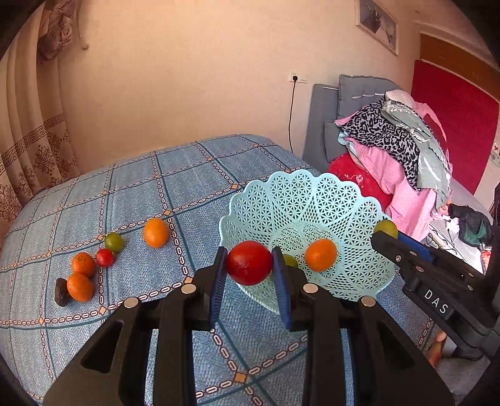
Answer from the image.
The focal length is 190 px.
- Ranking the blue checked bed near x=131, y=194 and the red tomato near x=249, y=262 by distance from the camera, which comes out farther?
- The blue checked bed
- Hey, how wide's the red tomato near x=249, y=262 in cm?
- 2.8 cm
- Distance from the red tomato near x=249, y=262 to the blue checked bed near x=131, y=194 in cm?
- 32.3 cm
